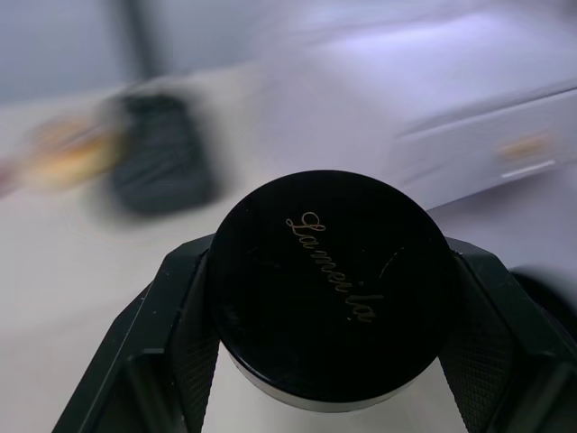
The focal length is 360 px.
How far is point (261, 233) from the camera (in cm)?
7.7
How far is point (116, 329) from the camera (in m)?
0.060
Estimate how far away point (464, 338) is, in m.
0.069
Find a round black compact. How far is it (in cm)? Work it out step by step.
Location: (331, 280)
Edge pixels: (267, 184), (396, 391)
Span in pixels = sqrt((396 - 267)^2 + (391 - 184)^2) = 244 px
Actual span ≈ 5.0 cm
Distance = focal length * actual span / span in pixels = 360 * 5.0 / 244 = 7.4 cm
